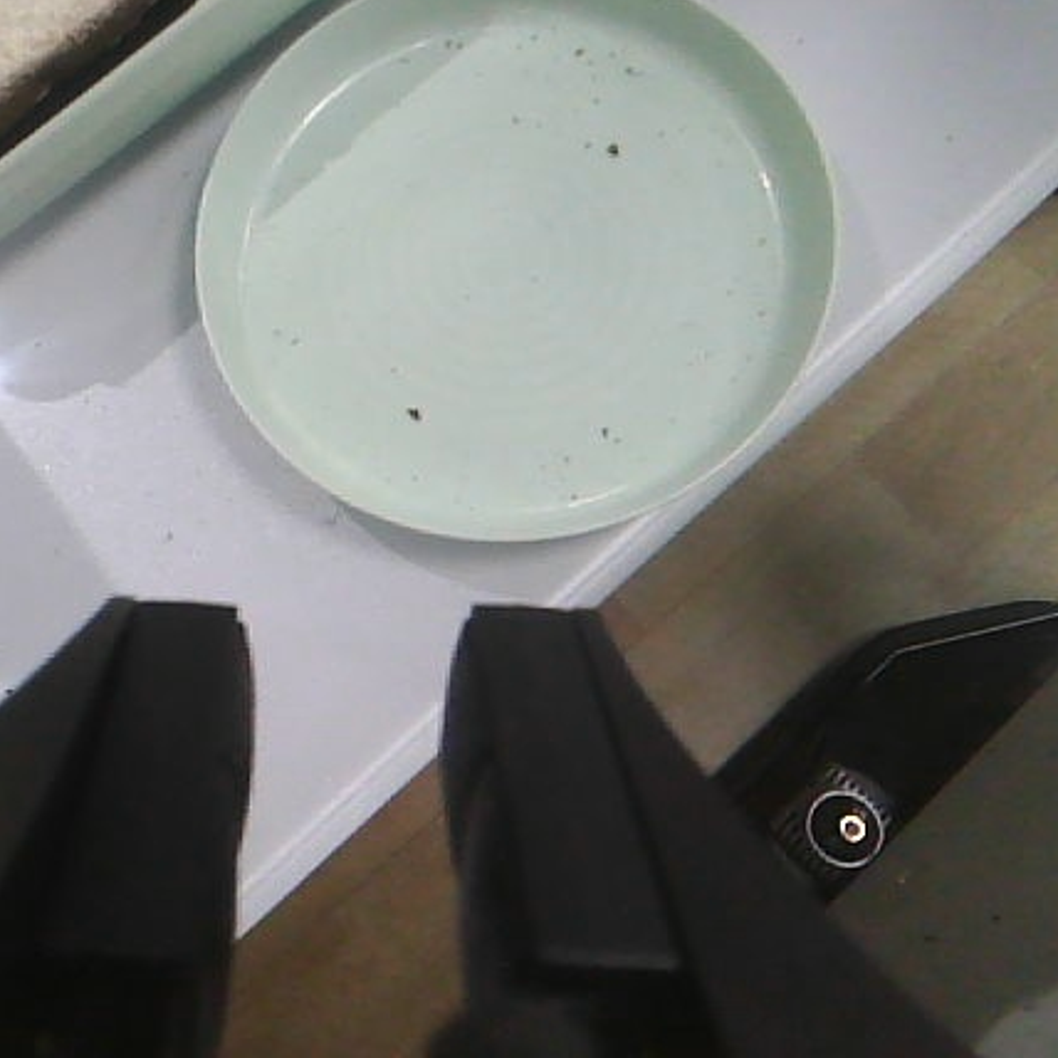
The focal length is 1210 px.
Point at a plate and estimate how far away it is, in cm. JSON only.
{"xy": [517, 216], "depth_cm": 37.5}
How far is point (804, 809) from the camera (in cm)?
85.9
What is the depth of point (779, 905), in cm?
7.6
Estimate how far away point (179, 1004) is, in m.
0.072
